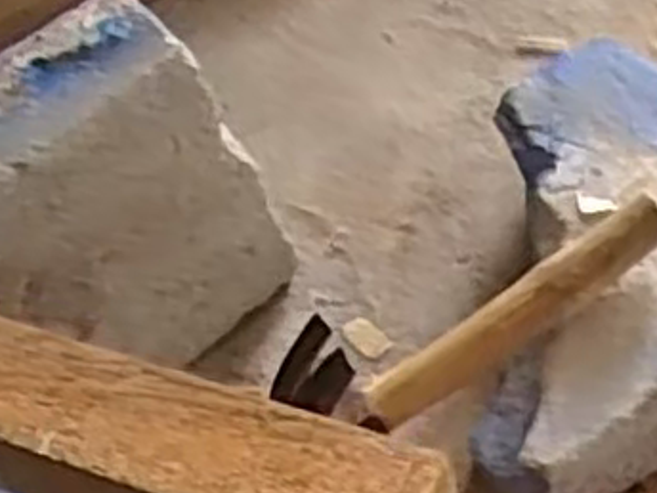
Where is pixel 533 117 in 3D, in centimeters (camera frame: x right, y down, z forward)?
(11.3, -7.1, 70.5)

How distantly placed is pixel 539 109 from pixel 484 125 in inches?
3.96

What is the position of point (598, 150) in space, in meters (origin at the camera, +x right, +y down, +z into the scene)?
(0.145, -0.051, 0.683)

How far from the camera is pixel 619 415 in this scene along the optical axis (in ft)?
1.950

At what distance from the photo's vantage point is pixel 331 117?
2.767ft

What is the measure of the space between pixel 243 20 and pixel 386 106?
0.438ft

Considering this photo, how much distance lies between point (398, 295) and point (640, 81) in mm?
183

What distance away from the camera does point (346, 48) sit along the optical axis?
879 millimetres

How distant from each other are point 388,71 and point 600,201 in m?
0.236

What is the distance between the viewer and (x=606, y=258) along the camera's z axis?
1.997 feet

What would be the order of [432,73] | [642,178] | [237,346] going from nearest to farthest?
[642,178], [237,346], [432,73]

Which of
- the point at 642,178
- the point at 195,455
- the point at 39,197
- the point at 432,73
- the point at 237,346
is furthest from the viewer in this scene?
the point at 432,73

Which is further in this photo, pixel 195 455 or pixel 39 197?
pixel 39 197

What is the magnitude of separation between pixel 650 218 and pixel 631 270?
0.110ft

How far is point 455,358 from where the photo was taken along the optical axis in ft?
2.025

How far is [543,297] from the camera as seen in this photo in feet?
2.001

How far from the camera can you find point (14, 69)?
59.8 centimetres

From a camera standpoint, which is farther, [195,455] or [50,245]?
[50,245]

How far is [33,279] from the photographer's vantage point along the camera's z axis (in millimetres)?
610

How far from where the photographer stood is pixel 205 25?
0.893 meters

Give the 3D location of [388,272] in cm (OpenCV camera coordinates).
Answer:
(3.5, 1.5, 75.3)

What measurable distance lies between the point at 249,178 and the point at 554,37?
0.284m

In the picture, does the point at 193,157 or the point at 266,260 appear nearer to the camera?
the point at 193,157
